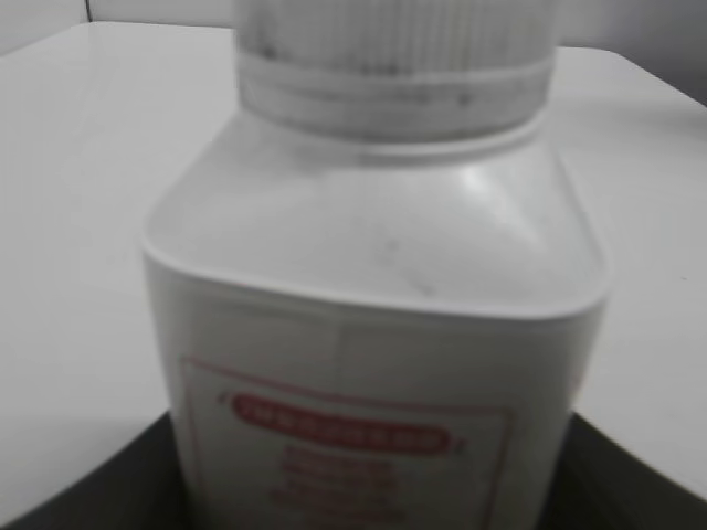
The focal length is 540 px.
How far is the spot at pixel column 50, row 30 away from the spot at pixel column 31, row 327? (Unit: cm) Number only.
49.7
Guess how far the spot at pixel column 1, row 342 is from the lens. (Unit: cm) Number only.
18.4
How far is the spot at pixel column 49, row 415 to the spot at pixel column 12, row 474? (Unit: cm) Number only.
2.1
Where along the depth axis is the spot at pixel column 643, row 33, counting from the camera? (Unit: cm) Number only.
60.6
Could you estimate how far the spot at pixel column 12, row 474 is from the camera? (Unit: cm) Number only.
14.2
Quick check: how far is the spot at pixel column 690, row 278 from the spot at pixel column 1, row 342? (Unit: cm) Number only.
26.9
